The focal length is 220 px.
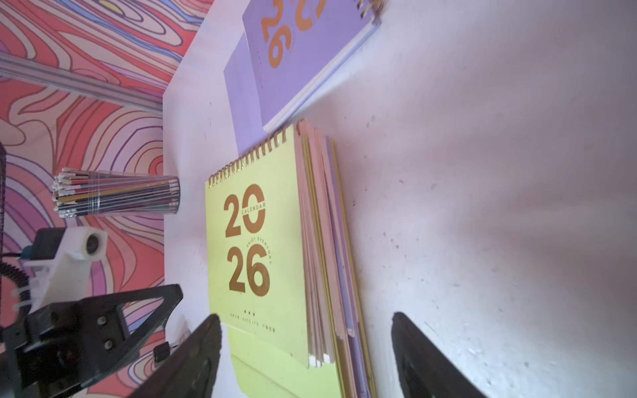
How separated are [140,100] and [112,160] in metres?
0.180

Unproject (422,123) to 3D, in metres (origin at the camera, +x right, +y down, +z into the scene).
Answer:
(0.074, -0.045, 0.143)

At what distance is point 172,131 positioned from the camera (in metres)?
0.559

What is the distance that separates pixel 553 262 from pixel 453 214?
44mm

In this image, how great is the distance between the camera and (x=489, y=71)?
0.392ft

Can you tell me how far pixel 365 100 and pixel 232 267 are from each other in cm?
17.5

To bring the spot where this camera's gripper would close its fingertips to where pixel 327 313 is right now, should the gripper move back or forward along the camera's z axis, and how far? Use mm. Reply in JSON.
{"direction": "forward", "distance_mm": 48}

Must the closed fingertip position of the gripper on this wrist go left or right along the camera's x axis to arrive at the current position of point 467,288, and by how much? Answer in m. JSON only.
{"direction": "right", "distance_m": 0.089}

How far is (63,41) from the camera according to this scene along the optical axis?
1.519 ft

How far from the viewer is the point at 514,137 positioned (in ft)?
0.367

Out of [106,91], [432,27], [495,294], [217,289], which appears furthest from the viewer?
[106,91]

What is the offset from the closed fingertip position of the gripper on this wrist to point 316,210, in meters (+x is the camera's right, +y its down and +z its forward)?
(0.005, -0.043, 0.056)

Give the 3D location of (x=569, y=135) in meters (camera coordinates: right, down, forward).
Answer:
(0.117, -0.027, 0.099)

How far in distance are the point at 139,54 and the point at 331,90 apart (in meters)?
0.554

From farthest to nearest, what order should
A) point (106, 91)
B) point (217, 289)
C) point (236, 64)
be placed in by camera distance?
point (106, 91) → point (236, 64) → point (217, 289)

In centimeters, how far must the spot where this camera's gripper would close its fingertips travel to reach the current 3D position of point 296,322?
5.3

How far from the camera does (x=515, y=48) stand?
11.2 centimetres

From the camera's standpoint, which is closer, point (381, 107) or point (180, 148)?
point (381, 107)

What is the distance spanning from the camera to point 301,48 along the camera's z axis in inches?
8.05

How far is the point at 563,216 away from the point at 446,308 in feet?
0.230

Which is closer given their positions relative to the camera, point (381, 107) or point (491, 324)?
point (491, 324)

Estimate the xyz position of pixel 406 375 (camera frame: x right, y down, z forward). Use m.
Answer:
(0.038, 0.063, 0.085)

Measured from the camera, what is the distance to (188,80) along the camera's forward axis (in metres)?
0.479

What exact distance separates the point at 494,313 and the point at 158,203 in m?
0.560

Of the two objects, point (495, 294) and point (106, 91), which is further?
point (106, 91)

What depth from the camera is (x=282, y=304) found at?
0.152 m

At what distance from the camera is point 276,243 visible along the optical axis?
16.0 centimetres
